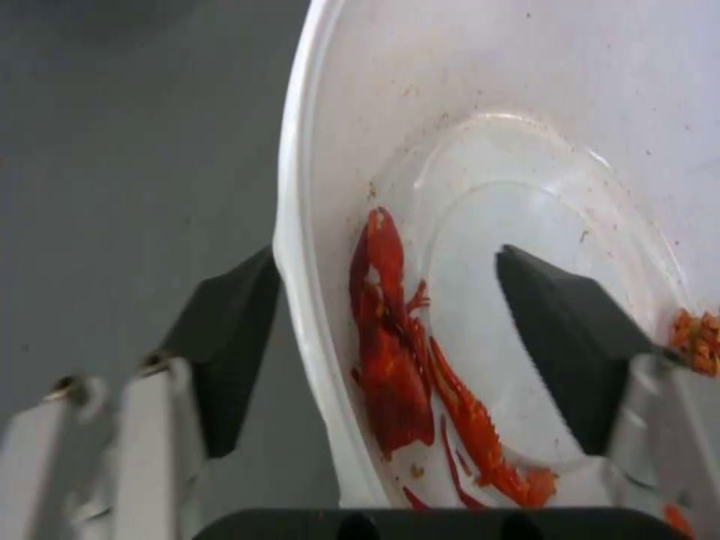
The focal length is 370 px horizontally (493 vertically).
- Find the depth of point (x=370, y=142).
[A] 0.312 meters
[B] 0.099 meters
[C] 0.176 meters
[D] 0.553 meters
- C
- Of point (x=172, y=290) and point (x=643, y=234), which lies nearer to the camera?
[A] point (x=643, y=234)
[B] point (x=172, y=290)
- B
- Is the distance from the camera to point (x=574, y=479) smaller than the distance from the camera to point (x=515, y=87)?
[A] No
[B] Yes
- B
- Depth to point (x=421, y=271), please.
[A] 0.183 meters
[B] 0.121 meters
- A
